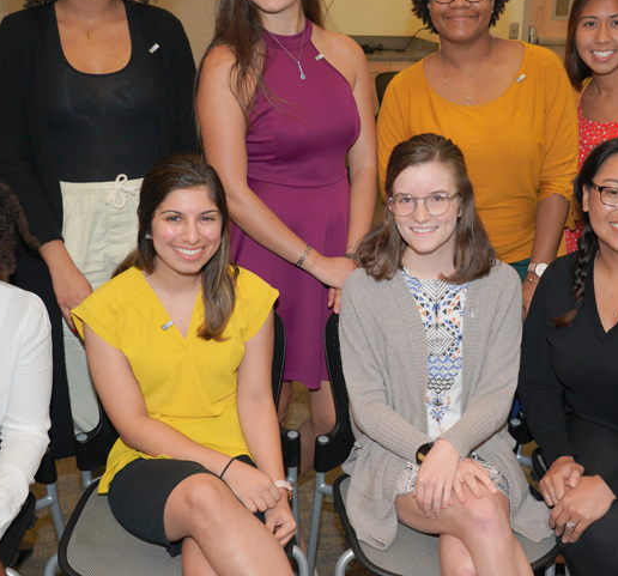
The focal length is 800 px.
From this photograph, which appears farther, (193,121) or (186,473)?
(193,121)

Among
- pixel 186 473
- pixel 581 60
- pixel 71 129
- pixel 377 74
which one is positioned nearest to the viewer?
pixel 186 473

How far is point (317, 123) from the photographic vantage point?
220cm

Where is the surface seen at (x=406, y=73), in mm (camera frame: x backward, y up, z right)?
(-2484, 655, 297)

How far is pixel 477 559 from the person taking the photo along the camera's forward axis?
1736mm

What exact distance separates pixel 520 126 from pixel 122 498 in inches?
58.4

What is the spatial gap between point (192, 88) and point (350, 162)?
513 mm

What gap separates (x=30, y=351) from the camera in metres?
1.86

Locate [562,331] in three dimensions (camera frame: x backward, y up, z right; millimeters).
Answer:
(-2055, -108, 633)

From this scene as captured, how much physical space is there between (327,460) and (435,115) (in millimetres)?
1041

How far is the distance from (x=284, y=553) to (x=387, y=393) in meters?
0.49

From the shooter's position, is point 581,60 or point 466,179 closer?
point 466,179

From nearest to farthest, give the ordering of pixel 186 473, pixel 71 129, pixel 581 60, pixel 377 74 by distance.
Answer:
1. pixel 186 473
2. pixel 71 129
3. pixel 581 60
4. pixel 377 74

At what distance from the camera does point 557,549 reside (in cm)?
186

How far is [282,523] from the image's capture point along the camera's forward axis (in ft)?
5.98

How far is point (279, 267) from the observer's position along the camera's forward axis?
2267 mm

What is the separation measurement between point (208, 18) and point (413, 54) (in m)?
2.34

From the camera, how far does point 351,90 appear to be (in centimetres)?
232

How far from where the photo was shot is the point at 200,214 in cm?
191

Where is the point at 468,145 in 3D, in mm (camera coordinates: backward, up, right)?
(-2325, 406, 454)

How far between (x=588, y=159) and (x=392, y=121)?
2.14 feet

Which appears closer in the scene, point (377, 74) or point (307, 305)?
point (307, 305)

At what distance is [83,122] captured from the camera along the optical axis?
213 cm
